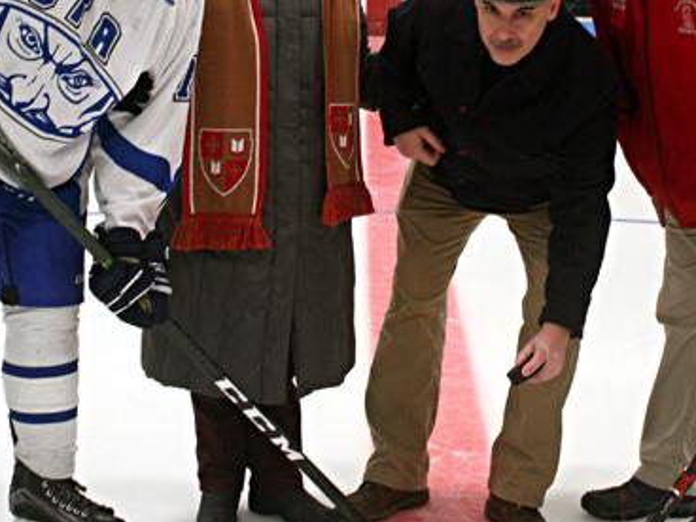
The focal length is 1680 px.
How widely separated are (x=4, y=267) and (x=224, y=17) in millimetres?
549

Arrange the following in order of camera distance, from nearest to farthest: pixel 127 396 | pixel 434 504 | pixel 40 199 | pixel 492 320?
1. pixel 40 199
2. pixel 434 504
3. pixel 127 396
4. pixel 492 320

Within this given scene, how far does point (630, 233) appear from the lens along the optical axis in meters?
5.56

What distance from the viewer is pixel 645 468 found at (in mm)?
3146

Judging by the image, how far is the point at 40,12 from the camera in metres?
2.61

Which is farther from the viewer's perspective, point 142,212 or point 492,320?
point 492,320

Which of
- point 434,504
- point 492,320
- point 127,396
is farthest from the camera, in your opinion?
point 492,320

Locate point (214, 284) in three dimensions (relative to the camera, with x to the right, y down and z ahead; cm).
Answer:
(-23, 4, 293)

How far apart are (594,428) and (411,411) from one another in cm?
66

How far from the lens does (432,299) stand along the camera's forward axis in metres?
3.07

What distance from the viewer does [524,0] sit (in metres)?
2.64

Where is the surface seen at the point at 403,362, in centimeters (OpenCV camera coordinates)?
(10, 19, 309)

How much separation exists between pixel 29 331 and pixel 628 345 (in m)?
1.92

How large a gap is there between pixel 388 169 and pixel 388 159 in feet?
0.82

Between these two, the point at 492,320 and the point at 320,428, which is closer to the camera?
the point at 320,428

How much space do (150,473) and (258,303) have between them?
535mm

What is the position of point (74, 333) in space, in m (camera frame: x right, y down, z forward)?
(-0.45, 0.12, 2.83)

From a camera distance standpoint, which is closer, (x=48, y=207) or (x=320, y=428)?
(x=48, y=207)

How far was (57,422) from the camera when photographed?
2.84m

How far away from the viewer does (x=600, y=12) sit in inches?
118

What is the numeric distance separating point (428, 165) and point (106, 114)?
595 mm

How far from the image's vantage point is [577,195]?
2.82 m

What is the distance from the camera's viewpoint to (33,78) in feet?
8.68
